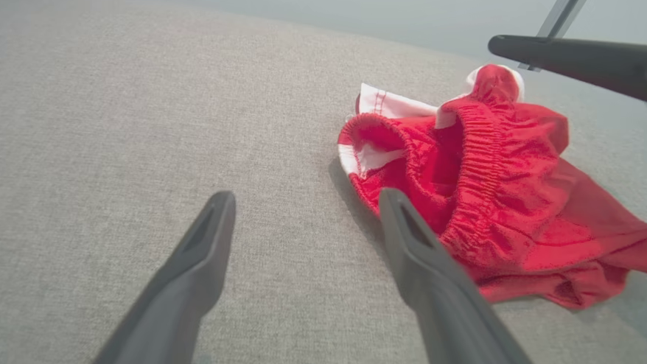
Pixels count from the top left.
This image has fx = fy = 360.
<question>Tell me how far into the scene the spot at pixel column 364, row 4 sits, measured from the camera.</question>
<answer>Looks like 0.710 metres.</answer>
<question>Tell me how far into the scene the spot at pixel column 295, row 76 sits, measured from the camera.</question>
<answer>Looks like 0.319 metres.</answer>
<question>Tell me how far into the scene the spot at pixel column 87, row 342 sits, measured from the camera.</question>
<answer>Looks like 0.149 metres.</answer>
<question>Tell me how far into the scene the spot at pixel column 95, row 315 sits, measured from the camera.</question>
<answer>Looks like 0.155 metres.</answer>
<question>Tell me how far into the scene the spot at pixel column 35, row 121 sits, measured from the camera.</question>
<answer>Looks like 0.216 metres.</answer>
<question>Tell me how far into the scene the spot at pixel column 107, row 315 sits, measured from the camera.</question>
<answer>Looks like 0.157 metres.</answer>
